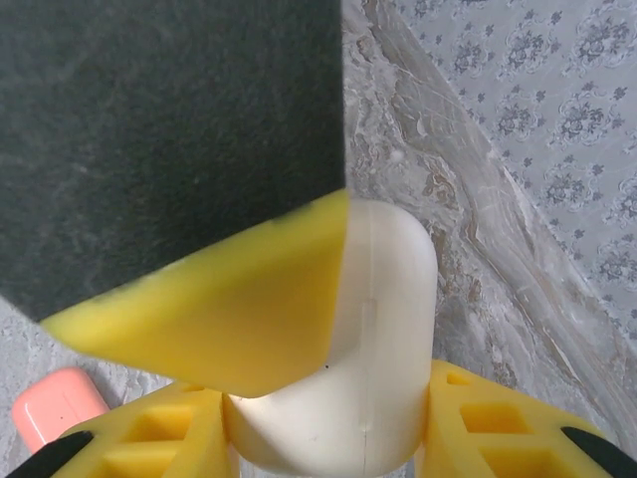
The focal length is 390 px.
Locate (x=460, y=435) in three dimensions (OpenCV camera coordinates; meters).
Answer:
(0.022, 0.031, 0.061)

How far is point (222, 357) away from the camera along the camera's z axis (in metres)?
0.056

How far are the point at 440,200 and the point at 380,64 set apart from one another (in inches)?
8.66

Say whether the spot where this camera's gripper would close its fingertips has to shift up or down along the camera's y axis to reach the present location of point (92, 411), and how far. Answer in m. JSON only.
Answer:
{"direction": "down", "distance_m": 0.077}

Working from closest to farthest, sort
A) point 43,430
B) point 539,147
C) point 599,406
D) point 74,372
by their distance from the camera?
point 43,430 → point 74,372 → point 599,406 → point 539,147

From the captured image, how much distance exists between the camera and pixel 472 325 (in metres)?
0.403

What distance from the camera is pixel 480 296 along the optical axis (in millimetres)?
423

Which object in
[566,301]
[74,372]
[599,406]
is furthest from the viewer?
[566,301]

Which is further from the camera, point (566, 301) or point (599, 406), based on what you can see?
point (566, 301)

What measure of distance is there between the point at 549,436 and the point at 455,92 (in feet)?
1.957

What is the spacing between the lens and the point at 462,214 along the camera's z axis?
0.468 meters

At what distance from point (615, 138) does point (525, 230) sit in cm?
14.0

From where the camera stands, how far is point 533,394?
39.3cm

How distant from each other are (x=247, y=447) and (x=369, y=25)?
61.6 cm

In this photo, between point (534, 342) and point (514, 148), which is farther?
point (514, 148)

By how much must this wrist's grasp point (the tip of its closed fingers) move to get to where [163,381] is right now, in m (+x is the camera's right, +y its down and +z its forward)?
(-0.117, 0.070, 0.193)

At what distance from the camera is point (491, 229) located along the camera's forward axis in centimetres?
47.4

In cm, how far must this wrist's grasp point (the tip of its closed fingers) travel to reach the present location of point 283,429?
2.3

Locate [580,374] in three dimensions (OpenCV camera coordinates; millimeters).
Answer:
(288, 150, 425)

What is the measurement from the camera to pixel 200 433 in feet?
0.207

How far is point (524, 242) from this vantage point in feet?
1.592

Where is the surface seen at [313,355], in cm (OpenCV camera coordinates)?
(-0.1, 1.9, 6.5)

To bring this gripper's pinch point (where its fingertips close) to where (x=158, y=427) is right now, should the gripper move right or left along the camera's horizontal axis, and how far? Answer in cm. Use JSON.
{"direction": "left", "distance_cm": 3.1}

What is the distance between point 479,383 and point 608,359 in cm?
49.3

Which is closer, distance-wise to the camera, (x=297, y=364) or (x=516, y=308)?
(x=297, y=364)

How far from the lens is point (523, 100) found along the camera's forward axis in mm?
514

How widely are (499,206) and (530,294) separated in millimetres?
117
